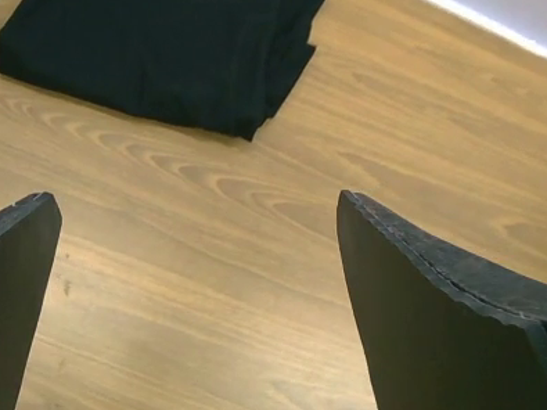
(1) Estimate the distance from the fingertips to the cloth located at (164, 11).
a. 19.7 centimetres b. 38.9 centimetres
Solution: b.
